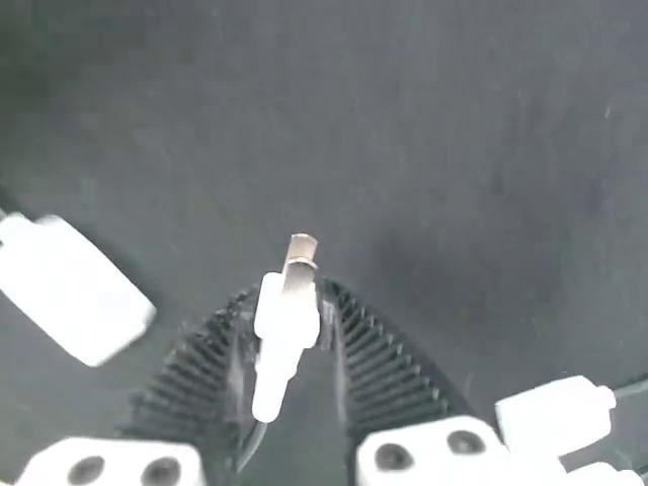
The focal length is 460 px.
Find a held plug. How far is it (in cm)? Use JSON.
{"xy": [285, 329], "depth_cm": 11.5}
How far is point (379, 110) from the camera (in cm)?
18.7
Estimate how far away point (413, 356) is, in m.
0.10
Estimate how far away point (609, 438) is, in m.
0.26
